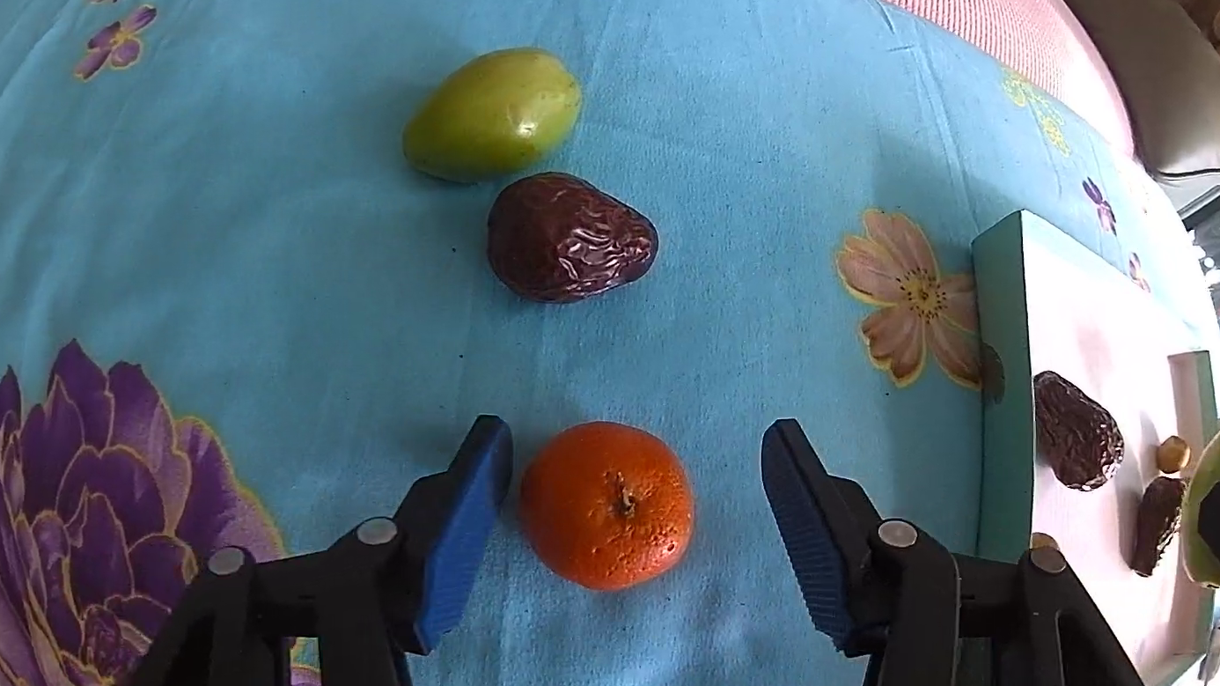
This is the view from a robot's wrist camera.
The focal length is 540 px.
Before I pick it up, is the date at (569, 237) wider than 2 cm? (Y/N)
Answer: Y
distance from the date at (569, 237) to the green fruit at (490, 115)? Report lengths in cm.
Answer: 4.2 cm
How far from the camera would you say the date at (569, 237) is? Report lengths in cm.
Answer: 12.9 cm
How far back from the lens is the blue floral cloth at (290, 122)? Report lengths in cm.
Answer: 14.2 cm
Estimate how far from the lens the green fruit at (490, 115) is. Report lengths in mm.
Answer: 136 mm
